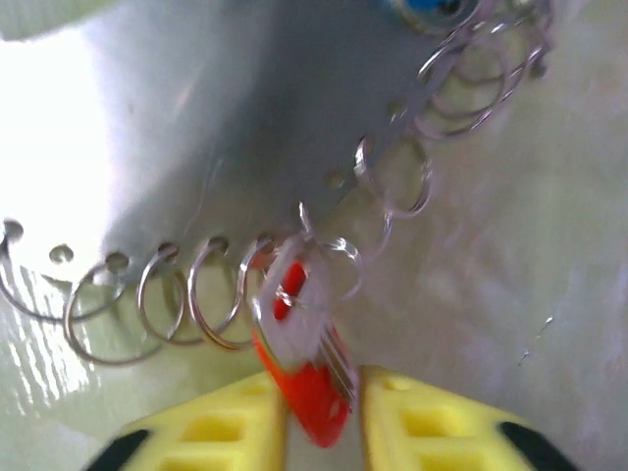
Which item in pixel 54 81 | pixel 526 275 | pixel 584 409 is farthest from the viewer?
pixel 584 409

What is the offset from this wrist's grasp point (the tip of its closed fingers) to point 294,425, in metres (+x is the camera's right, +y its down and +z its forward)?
(-0.007, 0.013, 0.007)

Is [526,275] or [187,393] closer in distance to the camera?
[187,393]

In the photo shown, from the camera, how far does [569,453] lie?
13.5 centimetres

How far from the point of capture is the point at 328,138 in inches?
3.38

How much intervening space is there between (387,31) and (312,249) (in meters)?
0.051

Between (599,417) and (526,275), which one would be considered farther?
(599,417)

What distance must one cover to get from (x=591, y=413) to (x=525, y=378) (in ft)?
0.123

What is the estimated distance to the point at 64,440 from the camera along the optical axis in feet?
0.275

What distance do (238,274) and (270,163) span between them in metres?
0.026

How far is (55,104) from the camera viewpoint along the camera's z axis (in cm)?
7.0

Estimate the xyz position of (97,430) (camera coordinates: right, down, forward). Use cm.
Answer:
(-5.0, 4.4, 8.5)

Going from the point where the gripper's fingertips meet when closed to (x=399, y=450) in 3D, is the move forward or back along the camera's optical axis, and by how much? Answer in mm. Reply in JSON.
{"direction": "back", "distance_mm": 35}

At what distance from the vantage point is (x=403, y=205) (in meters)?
0.096

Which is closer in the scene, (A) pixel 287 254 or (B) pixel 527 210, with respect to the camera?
(A) pixel 287 254

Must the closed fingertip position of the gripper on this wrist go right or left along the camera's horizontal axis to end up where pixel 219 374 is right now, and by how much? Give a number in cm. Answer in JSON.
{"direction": "left", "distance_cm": 2.5}

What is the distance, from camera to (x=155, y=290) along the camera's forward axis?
0.271 ft

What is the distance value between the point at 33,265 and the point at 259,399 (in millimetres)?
52

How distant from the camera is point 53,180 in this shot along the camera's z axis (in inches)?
2.86

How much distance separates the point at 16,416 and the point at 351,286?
0.078 meters

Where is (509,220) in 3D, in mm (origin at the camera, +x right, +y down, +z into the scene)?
(54, -4, 106)

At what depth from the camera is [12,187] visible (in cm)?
7.1

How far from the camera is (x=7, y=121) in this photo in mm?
69

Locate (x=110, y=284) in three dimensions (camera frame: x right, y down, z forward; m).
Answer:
(-0.043, 0.010, 0.080)

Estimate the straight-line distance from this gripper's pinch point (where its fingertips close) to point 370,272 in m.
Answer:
0.030

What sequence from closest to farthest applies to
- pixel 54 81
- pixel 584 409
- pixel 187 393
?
1. pixel 54 81
2. pixel 187 393
3. pixel 584 409

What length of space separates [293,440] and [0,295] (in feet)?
0.246
